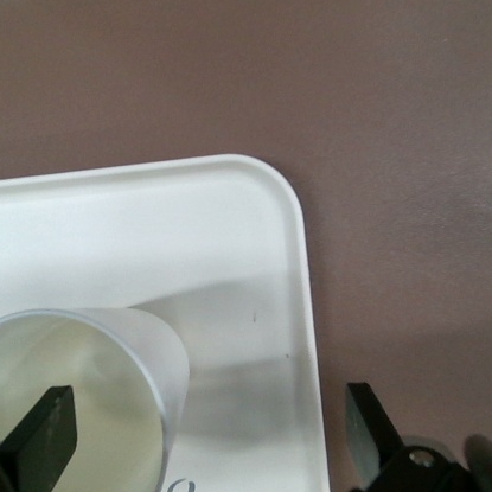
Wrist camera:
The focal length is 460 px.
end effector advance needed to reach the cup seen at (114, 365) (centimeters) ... 5
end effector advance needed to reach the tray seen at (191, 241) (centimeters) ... 6
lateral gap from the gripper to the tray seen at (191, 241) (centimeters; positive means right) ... -1
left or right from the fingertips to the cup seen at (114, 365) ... left
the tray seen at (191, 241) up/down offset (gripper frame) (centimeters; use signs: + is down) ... -5
